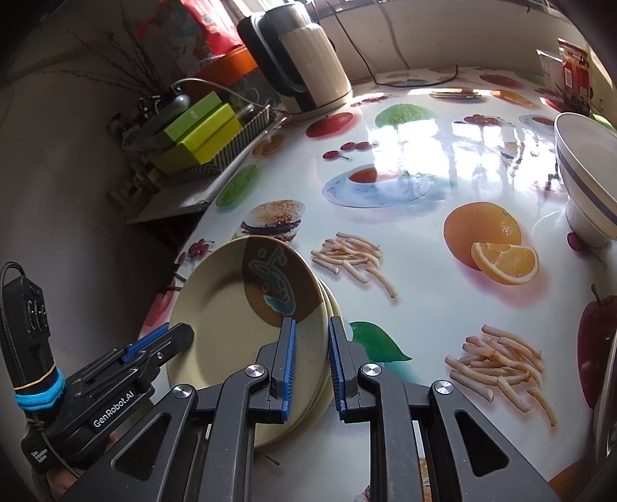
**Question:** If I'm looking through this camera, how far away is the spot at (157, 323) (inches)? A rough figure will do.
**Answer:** 10 inches

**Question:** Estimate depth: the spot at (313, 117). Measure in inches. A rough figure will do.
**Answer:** 15 inches

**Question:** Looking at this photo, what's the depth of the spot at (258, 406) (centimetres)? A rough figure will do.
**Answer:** 7 centimetres

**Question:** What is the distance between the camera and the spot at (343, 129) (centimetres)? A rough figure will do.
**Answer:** 31 centimetres

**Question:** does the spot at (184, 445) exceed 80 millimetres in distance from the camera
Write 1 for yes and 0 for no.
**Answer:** 0

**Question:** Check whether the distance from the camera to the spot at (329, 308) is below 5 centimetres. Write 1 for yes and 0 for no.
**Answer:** 0

